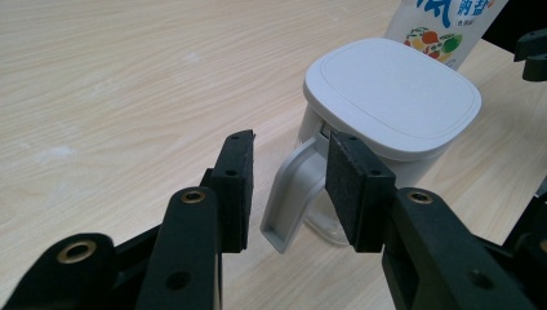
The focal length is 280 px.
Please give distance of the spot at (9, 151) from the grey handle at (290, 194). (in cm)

Roughly 23.2 centimetres

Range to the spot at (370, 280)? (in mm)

Roughly 191 millimetres

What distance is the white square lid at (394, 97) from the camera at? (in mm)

Roughly 132 millimetres

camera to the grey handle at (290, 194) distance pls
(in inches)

Roughly 5.6 inches

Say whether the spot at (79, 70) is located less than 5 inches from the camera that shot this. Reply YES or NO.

NO

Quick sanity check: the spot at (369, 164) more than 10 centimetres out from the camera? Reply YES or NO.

NO

